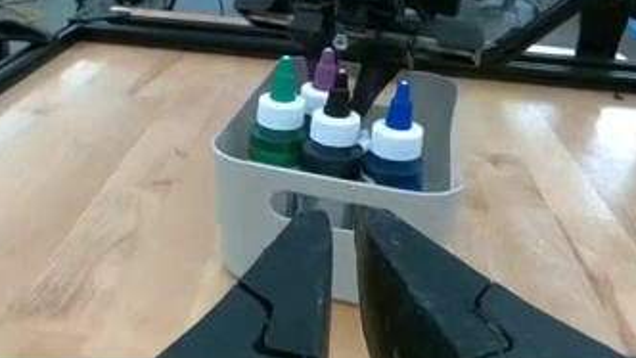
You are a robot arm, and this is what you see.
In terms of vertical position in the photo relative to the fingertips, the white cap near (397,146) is further up.
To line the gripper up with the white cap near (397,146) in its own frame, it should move 5.3 cm to the right and 7.6 cm down.
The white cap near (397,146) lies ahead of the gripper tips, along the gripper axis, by 21.7 cm.
